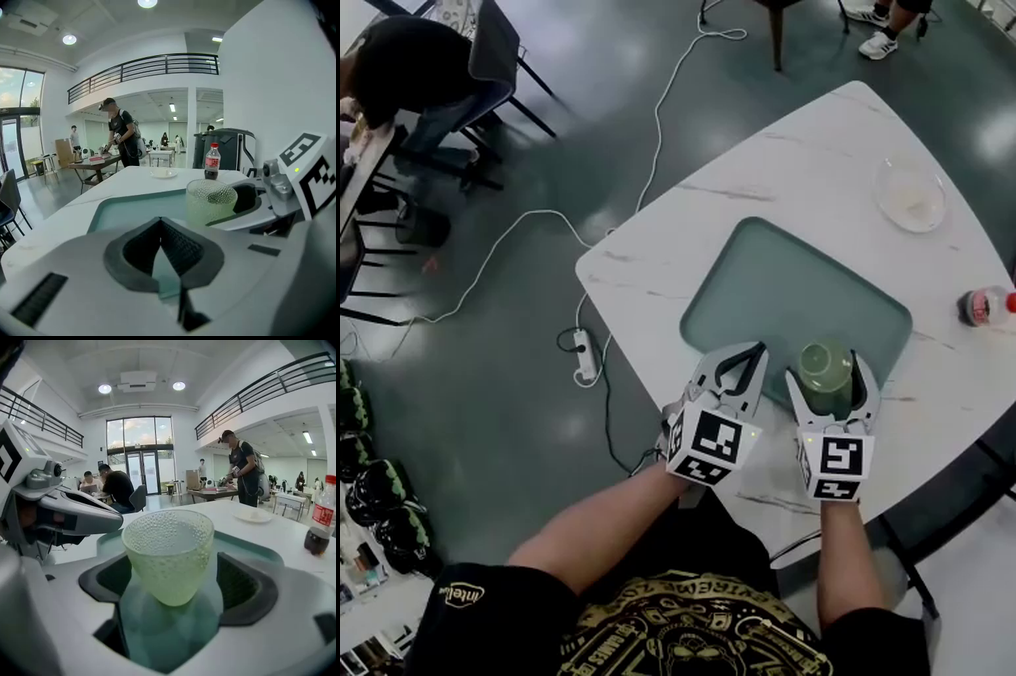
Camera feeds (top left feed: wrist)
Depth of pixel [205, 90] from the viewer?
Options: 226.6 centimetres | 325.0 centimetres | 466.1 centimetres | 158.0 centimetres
226.6 centimetres
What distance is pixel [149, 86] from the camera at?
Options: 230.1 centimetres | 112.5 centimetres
230.1 centimetres
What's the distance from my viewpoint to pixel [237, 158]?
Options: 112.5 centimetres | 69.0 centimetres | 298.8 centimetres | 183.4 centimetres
112.5 centimetres
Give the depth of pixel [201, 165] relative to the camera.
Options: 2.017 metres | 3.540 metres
2.017 metres
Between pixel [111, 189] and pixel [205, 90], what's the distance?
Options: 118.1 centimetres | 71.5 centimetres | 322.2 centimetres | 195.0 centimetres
322.2 centimetres
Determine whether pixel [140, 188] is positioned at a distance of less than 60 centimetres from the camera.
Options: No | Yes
Yes
